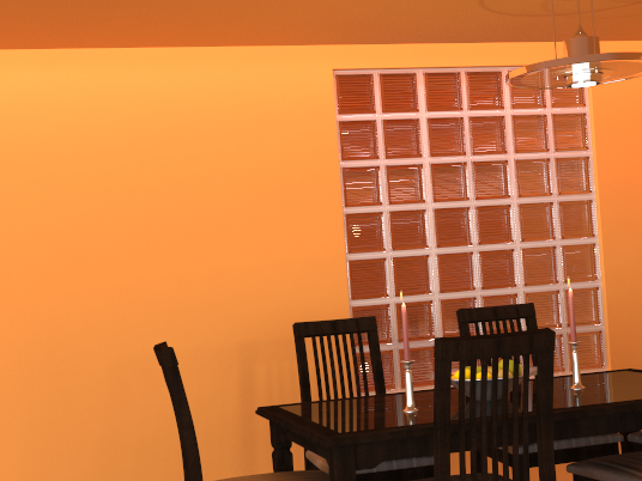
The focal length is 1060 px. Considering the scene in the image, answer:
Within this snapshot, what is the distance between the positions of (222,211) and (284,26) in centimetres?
86

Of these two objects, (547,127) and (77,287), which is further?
(547,127)

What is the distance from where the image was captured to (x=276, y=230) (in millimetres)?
3928

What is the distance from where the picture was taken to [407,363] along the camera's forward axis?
2.80 m

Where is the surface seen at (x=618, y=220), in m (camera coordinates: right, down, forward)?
(1.20, -0.08, 4.34)

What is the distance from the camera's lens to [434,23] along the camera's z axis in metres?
3.37

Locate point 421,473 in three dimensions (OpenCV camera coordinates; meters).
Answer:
(0.29, 0.68, 3.10)

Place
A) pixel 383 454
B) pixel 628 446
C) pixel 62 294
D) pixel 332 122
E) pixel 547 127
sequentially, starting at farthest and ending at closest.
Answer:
pixel 547 127, pixel 332 122, pixel 62 294, pixel 628 446, pixel 383 454

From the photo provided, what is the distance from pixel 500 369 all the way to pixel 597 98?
177 centimetres

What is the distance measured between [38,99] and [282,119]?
0.88 m

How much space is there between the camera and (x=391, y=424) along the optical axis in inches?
103

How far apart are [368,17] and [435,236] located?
45.4 inches

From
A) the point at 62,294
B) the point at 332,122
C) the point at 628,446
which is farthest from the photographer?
the point at 332,122

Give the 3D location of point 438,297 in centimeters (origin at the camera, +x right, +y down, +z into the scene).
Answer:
(46, 22, 413)

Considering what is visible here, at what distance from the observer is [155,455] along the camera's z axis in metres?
3.76

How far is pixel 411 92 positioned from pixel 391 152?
0.82 feet

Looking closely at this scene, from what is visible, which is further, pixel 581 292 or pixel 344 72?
pixel 581 292

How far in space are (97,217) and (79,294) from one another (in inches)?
11.1

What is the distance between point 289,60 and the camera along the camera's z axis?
3973mm

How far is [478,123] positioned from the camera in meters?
4.20

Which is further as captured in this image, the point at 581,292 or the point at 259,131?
the point at 581,292

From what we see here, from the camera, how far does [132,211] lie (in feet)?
12.4

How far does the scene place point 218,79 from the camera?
12.8ft
